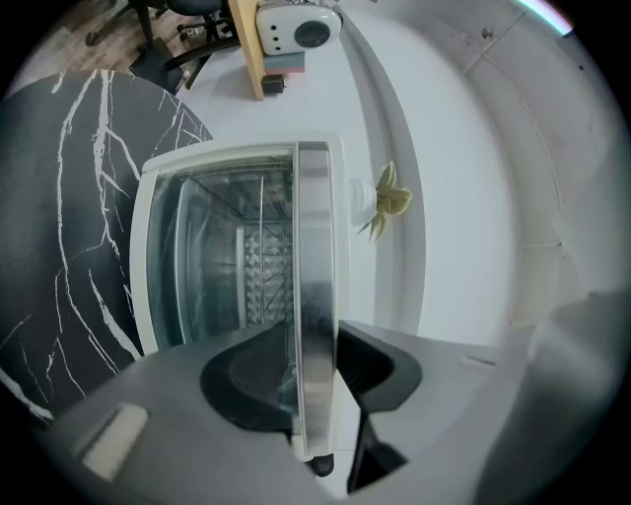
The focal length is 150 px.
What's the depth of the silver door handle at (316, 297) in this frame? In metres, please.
0.085m.

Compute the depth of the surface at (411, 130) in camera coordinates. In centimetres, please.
55.1cm.

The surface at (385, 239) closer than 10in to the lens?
No.

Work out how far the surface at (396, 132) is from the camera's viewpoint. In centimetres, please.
64.0cm.

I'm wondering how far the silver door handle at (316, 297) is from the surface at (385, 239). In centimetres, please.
73.3cm.

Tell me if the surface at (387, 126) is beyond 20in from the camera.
Yes.

